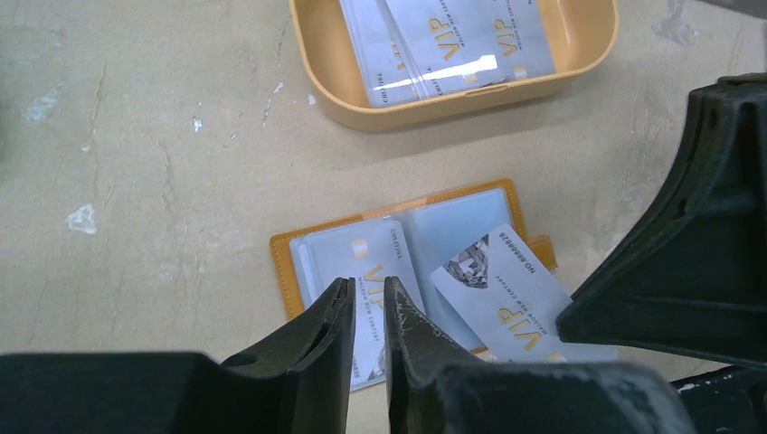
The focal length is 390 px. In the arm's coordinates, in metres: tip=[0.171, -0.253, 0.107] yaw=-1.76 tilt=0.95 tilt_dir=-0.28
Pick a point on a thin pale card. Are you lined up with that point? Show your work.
Thin pale card: pixel (506, 296)
Going straight down, the gripper lands at: (354, 278)
Gap right in the image ≈ 0.075 m
Gap up in the image ≈ -0.007 m
Image right, in the arm's axes = (cos(yaw), sin(yaw)) = (cos(-1.76), sin(-1.76)) = (-0.188, -0.982)
Image up, in the arm's axes = (-sin(yaw), cos(yaw)) = (0.982, -0.188)
Move = gap right * image right + gap up * image up = 0.075 * (-0.188, -0.982) + (-0.007) * (0.982, -0.188) = (-0.021, -0.072) m
Target = tip + move = (0.171, -0.253) + (-0.021, -0.072) = (0.150, -0.325) m
Distance to move = sqrt((-0.021)^2 + (-0.072)^2) = 0.075 m
Lined up (within 0.02 m)? 0.075 >= 0.02, so no
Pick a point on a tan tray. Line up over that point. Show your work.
Tan tray: pixel (579, 20)
Going straight down, the gripper lands at: (354, 278)
Gap right in the image ≈ 0.144 m
Gap up in the image ≈ 0.169 m
Image right, in the arm's axes = (cos(yaw), sin(yaw)) = (cos(-1.76), sin(-1.76)) = (-0.188, -0.982)
Image up, in the arm's axes = (-sin(yaw), cos(yaw)) = (0.982, -0.188)
Move = gap right * image right + gap up * image up = 0.144 * (-0.188, -0.982) + 0.169 * (0.982, -0.188) = (0.139, -0.173) m
Target = tip + move = (0.171, -0.253) + (0.139, -0.173) = (0.310, -0.426) m
Distance to move = sqrt(0.139^2 + (-0.173)^2) = 0.222 m
Lined up to begin with (within 0.02 m)? 0.222 >= 0.02, so no
